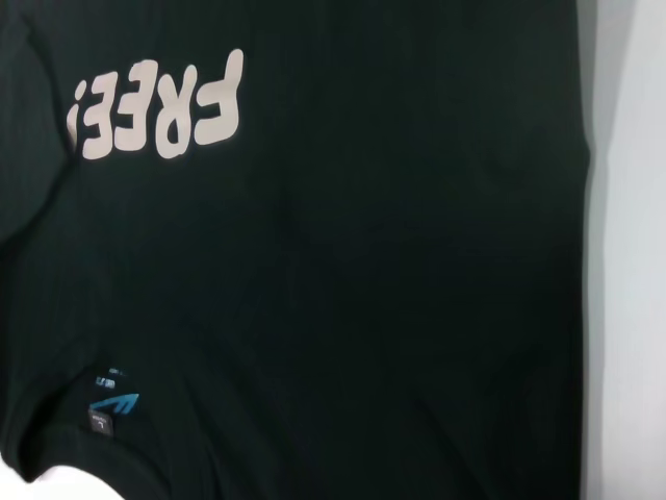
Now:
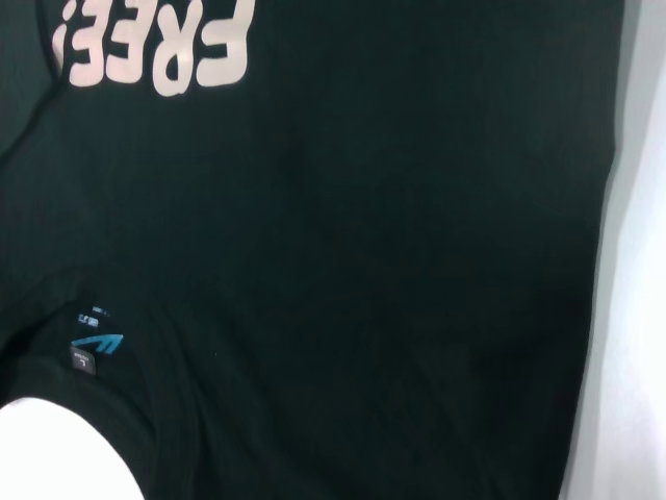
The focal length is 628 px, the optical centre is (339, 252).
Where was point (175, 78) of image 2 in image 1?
[175, 141]
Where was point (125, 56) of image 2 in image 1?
[130, 126]
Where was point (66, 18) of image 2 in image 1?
[77, 98]
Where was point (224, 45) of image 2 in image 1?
[217, 104]
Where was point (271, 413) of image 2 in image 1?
[279, 458]
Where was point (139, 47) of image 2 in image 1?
[143, 116]
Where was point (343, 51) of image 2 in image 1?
[325, 95]
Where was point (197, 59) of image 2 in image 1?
[194, 121]
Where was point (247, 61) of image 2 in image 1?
[238, 117]
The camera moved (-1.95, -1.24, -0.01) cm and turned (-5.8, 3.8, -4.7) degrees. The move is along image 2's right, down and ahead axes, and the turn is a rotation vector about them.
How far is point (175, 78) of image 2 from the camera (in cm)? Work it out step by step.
Match in image 1: (175, 141)
Lens distortion: small
With the camera's turn undone = (175, 141) rotated by (5.8, -3.8, 4.7) degrees = (138, 56)
Shift in x = 138 − 175 = -37 px
Pixels from centre = 138 − 339 = -201 px
Depth = (focal length × move right − pixels from centre × move ahead) / shift = (628 × (-1.95) − (-201) × (-0.01)) / (-37) = (-1224.6 − 2.01) / (-37) = -1226.61 / (-37) = 33.2 cm
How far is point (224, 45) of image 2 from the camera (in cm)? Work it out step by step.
Match in image 1: (217, 104)
Lens distortion: small
With the camera's turn undone = (217, 104) rotated by (5.8, -3.8, 4.7) degrees = (185, 20)
Shift in x = 185 − 224 = -39 px
Pixels from centre = 185 − 339 = -154 px
Depth = (focal length × move right − pixels from centre × move ahead) / shift = (628 × (-1.95) − (-154) × (-0.01)) / (-39) = (-1224.6 − 1.54) / (-39) = -1226.14 / (-39) = 31.4 cm
